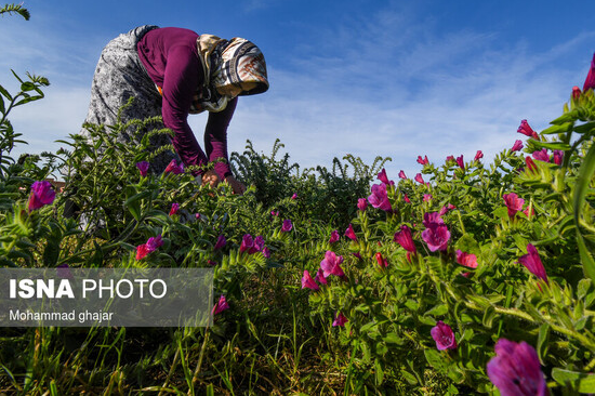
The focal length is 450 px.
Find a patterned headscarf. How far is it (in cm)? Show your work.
Pixel: (228, 70)
Edges: (189, 109), (254, 44)
Span in pixels = sqrt((254 - 189)^2 + (109 - 44)^2) = 92 px
True span: about 38.8 cm
Depth = focal length * true span / span in pixels = 450 * 38.8 / 92 = 189.8 cm
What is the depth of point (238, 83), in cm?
185.2
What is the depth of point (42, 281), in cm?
85.1
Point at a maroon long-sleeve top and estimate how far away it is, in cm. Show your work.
Pixel: (180, 92)
Edges: (157, 28), (222, 176)
Span in pixels = sqrt((222 - 157)^2 + (176 - 28)^2) = 162 px
True span: about 62.5 cm
Depth = focal length * true span / span in pixels = 450 * 62.5 / 162 = 173.6 cm
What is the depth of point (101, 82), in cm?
171.4
